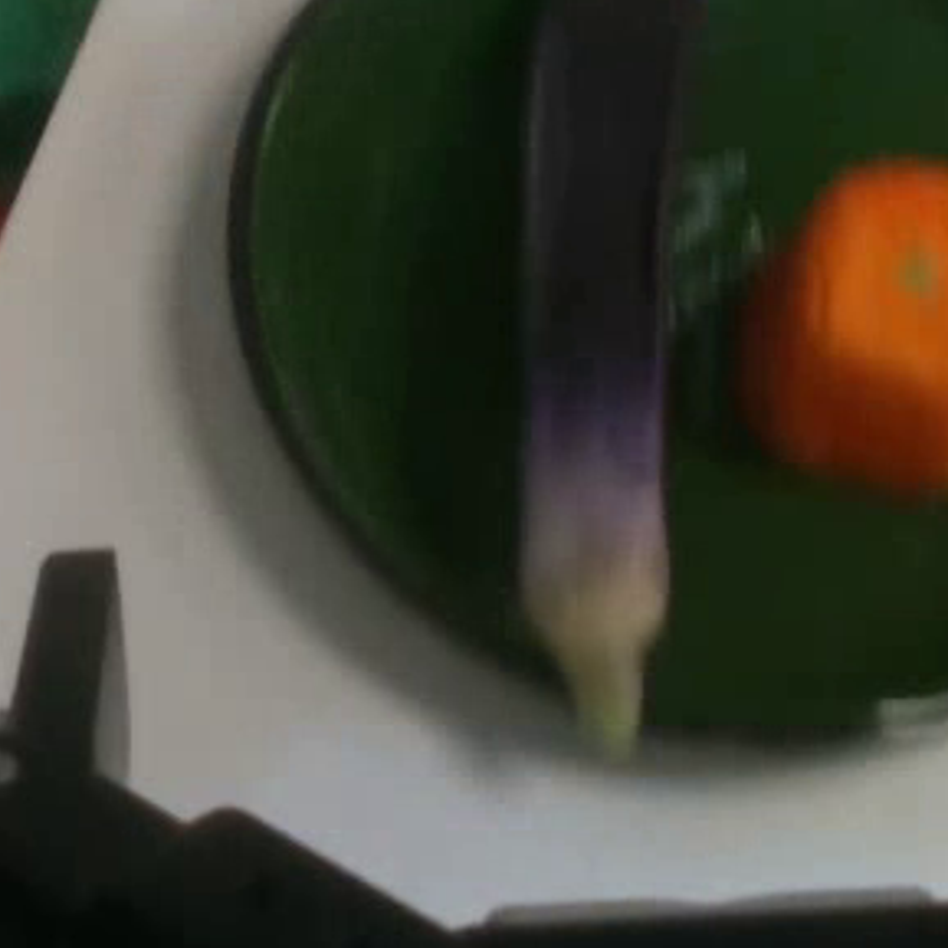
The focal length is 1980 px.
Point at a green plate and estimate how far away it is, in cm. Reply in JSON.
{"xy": [378, 257], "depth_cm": 47.1}
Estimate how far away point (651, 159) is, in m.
0.437
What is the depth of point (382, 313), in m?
0.464
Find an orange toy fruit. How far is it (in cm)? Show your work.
Position in the image: (893, 319)
Endpoints: (840, 479), (939, 163)
Apparent span = sqrt((939 - 840)^2 + (479 - 163)^2) = 331 px
Actual span ≈ 7.3 cm
Distance from the camera = focal length * actual span / apparent span = 1980 * 7.3 / 331 = 43.7 cm
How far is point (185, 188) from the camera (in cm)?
48.5
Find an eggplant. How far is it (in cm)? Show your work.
Position in the image: (605, 332)
Endpoints: (523, 336), (667, 344)
Apparent span = sqrt((667 - 523)^2 + (344 - 336)^2) = 144 px
Actual span ≈ 3.0 cm
Distance from the camera = focal length * actual span / apparent span = 1980 * 3.0 / 144 = 41.2 cm
